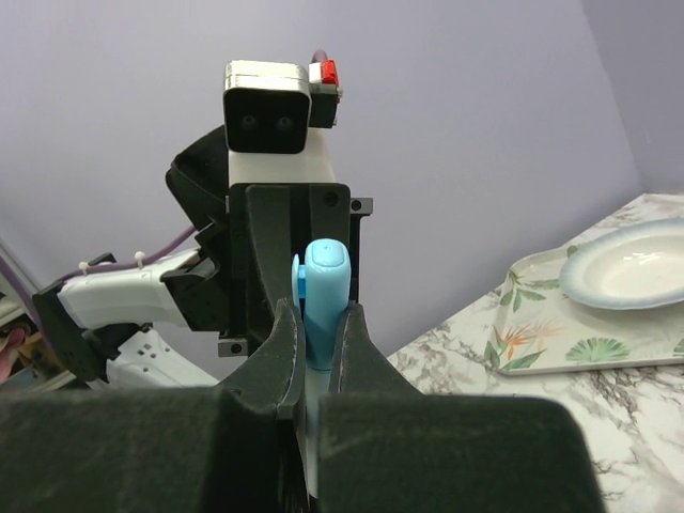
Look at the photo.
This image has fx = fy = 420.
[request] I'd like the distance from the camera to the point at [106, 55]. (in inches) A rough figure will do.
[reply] Roughly 24 inches
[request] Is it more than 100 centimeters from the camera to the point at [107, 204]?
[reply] No
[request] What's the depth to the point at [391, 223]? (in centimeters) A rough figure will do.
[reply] Roughly 75 centimeters
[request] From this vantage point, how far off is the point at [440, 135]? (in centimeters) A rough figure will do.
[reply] Roughly 73 centimeters
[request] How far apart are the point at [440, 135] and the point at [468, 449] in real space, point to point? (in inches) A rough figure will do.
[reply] Roughly 30 inches
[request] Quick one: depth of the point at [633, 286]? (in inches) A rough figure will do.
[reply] Roughly 22 inches
